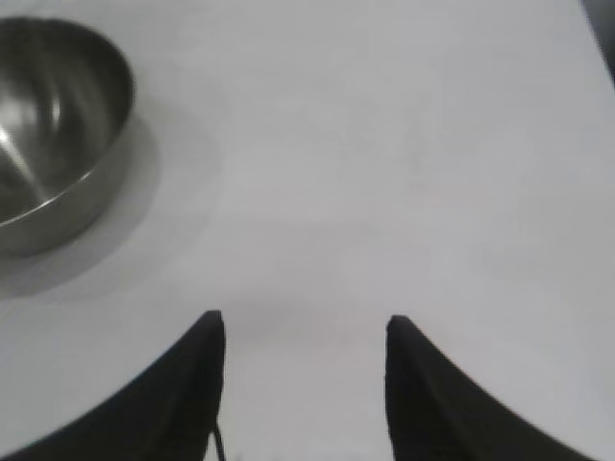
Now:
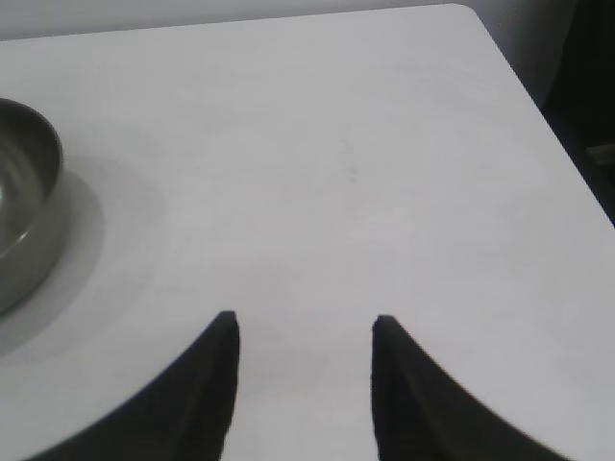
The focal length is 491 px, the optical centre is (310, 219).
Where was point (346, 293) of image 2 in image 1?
[391, 281]
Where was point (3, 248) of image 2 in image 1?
[59, 180]
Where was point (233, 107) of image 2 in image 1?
[300, 68]
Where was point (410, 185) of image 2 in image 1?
[474, 179]
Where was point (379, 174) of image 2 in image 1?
[442, 162]
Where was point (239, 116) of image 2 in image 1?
[305, 79]
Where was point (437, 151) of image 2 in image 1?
[508, 146]
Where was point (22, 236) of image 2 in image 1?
[84, 176]
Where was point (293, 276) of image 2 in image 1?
[340, 254]
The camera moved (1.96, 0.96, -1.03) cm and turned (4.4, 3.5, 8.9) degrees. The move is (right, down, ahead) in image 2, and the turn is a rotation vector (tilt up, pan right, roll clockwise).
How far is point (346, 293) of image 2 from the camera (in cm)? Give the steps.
In image 1: (391, 281)
Lens distortion: small
Corrected for the turn = (391, 281) rotated by (-4.4, -3.5, -8.9) degrees = (373, 308)
Disparity in x = 373 - 346 = 27 px
Pixels from centre = 373 - 310 = 63 px
Depth = (focal length × move right - pixels from centre × move ahead) / disparity = (491 × 1.96 - 63 × (-1.03)) / 27 = (962.36 - (-64.89)) / 27 = 1027.25 / 27 = 38.0 cm
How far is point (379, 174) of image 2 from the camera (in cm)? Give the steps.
In image 1: (442, 162)
Lens distortion: small
Corrected for the turn = (442, 162) rotated by (-4.4, -3.5, -8.9) degrees = (402, 183)
Disparity in x = 402 - 379 = 23 px
Pixels from centre = 402 - 310 = 92 px
Depth = (focal length × move right - pixels from centre × move ahead) / disparity = (491 × 1.96 - 92 × (-1.03)) / 23 = (962.36 - (-94.76)) / 23 = 1057.12 / 23 = 46.0 cm
